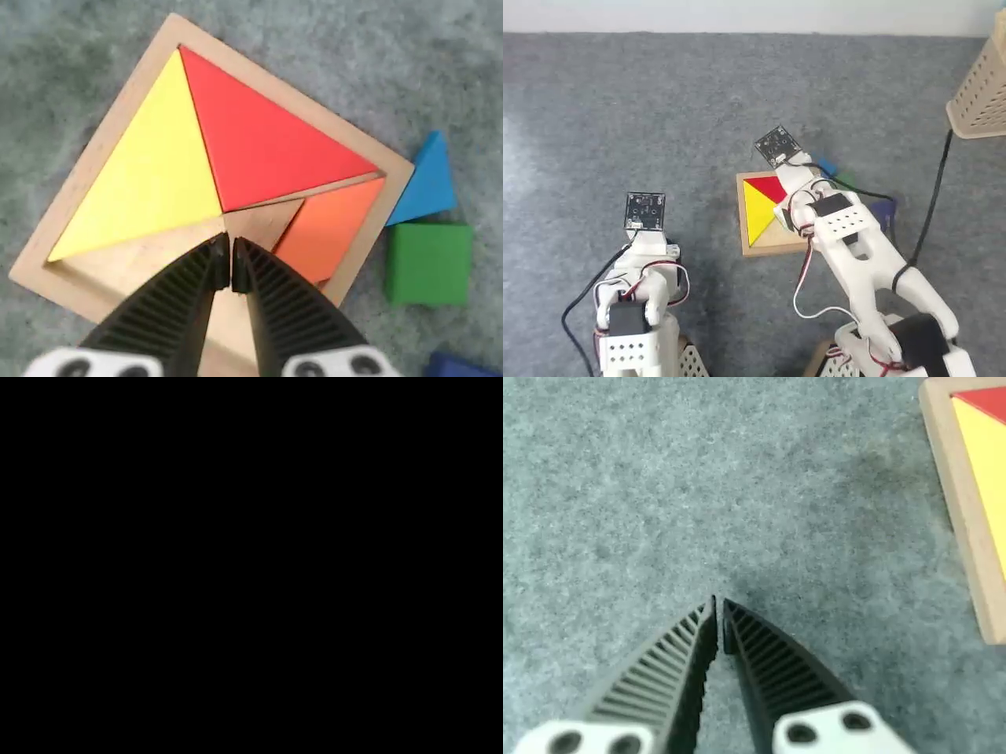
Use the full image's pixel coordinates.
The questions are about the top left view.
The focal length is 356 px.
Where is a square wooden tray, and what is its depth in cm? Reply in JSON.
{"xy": [119, 112], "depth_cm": 14.4}
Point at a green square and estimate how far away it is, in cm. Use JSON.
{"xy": [428, 263], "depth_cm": 16.0}
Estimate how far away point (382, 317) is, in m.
0.17
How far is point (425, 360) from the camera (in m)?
0.17
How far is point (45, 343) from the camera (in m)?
0.15
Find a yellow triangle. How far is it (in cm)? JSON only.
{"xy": [150, 180], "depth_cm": 14.5}
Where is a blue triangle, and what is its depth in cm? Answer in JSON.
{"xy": [428, 184], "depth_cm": 16.0}
